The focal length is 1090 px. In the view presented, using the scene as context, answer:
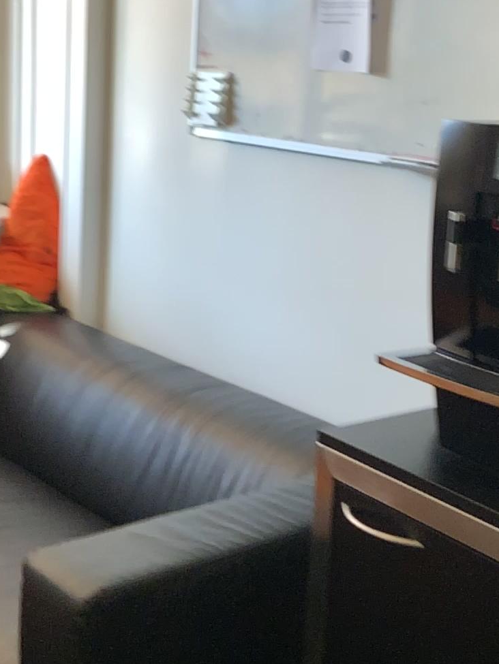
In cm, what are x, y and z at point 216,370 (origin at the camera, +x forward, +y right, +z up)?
(278, -8, -10)

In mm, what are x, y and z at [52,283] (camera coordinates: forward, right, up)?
(3272, -587, 147)

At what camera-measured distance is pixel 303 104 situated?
7.77ft

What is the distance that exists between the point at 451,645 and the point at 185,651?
1.66ft

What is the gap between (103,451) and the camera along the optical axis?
2.57 meters

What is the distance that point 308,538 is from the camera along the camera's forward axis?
1.65 meters

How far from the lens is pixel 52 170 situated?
327 cm

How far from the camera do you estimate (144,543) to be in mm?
1775

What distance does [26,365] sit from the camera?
9.51 ft

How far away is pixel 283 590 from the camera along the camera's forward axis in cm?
183

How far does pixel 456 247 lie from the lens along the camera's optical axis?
4.83 ft

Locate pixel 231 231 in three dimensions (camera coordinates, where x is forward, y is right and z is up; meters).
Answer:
(2.65, -0.04, 0.24)

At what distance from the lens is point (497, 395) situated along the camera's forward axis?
1.39 m

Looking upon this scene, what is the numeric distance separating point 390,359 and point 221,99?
124cm
